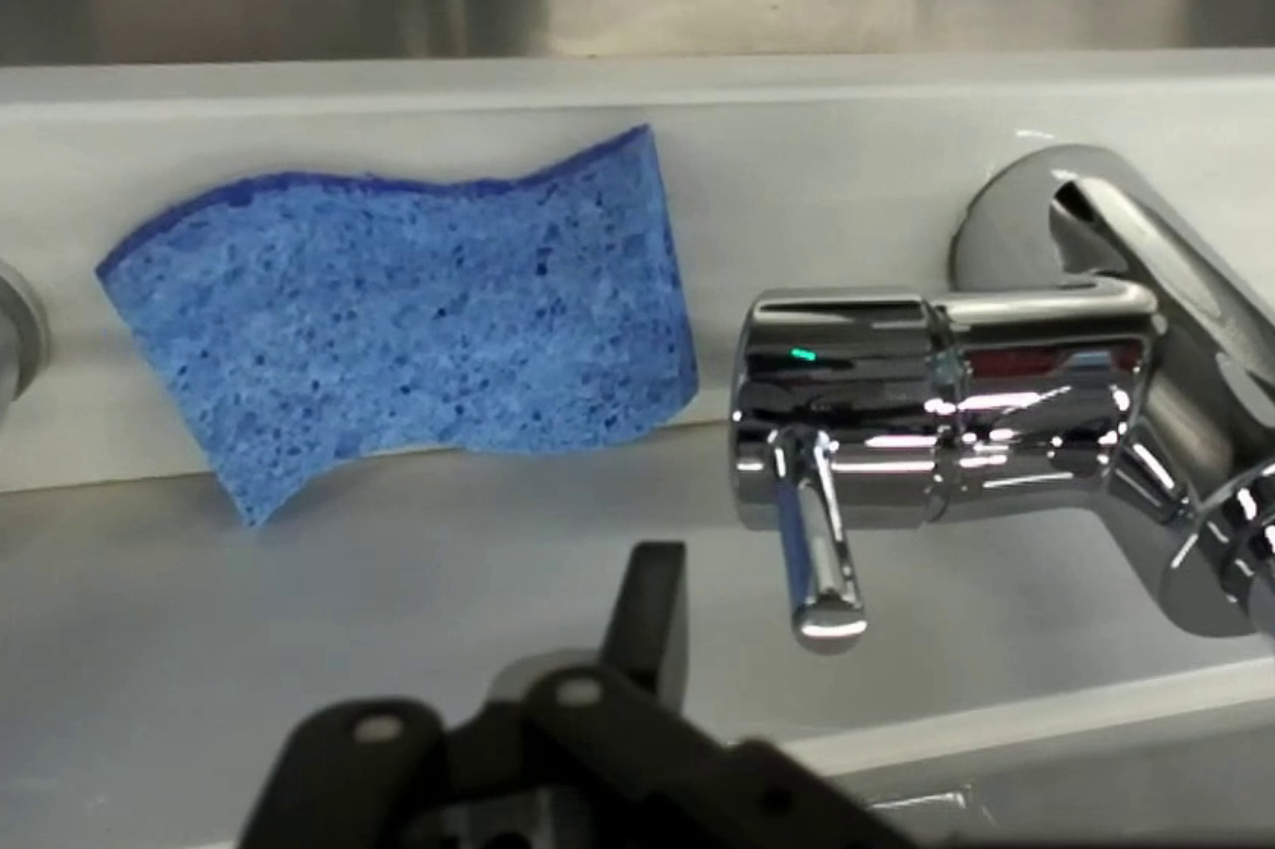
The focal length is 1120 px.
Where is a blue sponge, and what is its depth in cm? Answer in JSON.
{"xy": [414, 326], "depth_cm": 23.4}
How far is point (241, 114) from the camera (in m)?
0.213
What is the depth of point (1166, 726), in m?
0.242
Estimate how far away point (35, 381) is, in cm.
23.7
